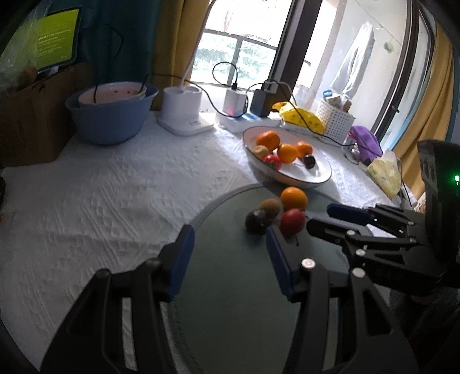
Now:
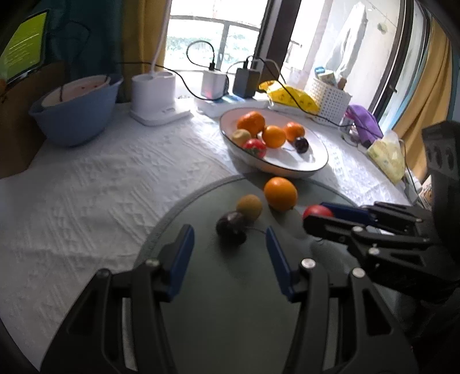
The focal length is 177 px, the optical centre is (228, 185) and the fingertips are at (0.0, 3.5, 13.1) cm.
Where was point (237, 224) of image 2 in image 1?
[263, 218]
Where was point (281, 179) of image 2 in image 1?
[294, 188]
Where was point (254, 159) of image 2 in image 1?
[272, 171]
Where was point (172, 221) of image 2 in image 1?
[208, 216]
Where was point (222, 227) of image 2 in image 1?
[251, 220]
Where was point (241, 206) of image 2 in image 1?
[264, 205]
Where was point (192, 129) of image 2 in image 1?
[216, 141]
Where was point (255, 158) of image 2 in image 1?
[273, 169]
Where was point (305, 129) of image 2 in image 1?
[312, 147]
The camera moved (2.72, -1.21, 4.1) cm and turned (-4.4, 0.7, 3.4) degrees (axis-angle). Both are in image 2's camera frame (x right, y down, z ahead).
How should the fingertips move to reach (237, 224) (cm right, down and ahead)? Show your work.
Same point in image 1: (263, 218)
Lens distortion: small
With the camera's turn undone = (263, 218) rotated by (4.4, -0.7, -3.4) degrees = (262, 202)
Shift in x = 262 - 237 = 25 px
Pixels from centre = 262 - 228 = 34 px
Depth = (focal length * move right - pixels from centre * move ahead) / shift = (177 * 2.72 - 34 * 4.1) / 25 = (481.44 - 139.4) / 25 = 342.04 / 25 = 13.7 cm
Right of the camera = (x - centre x) * depth / focal length = (237 - 228) * 13.7 / 177 = 0.7 cm
Down from the camera = (y - centre y) * depth / focal length = (224 - 185) * 13.7 / 177 = 3.0 cm
Offset = (right, down, depth) - fingertips = (0.7, 3.0, 13.7) - (0.0, 3.5, 13.1) = (0.7, -0.5, 0.6) cm
If I closed now, would that point be between the fingertips? maybe
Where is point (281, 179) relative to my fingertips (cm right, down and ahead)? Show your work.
Same point in image 1: (294, 188)
Lens distortion: too large to triangulate
Depth by eye ~ 17.5 cm
Right of the camera ~ 5.4 cm
Down from the camera ~ -0.7 cm
Offset = (right, down, depth) - fingertips = (5.4, -0.7, 17.5) - (0.0, 3.5, 13.1) = (5.4, -4.2, 4.4) cm
If I closed now, would that point be between the fingertips? no
